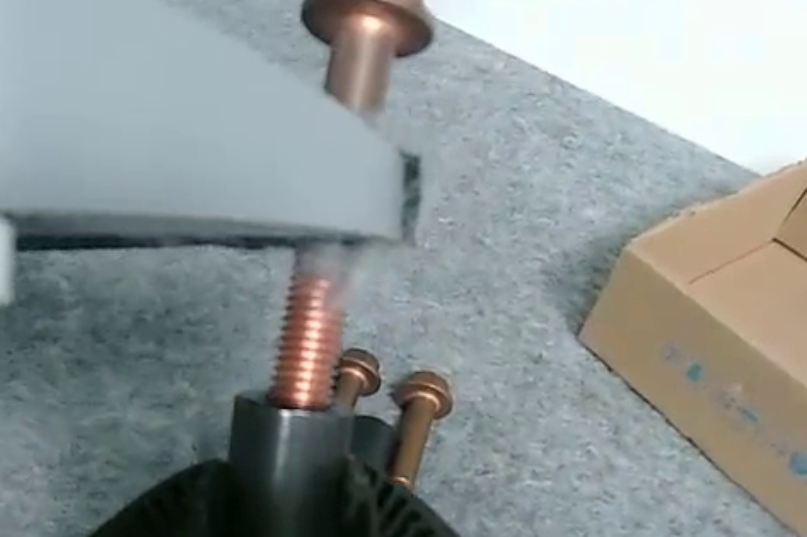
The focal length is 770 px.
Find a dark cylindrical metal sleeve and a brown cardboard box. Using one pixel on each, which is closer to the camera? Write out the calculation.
Dark cylindrical metal sleeve: at (280, 479), depth ≈ 11.2 cm
Brown cardboard box: at (732, 334), depth ≈ 25.5 cm
Compare the depths: 11.2 < 25.5
Answer: dark cylindrical metal sleeve
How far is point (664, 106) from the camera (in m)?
0.444
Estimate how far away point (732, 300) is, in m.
0.341
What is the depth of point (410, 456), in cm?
25.1
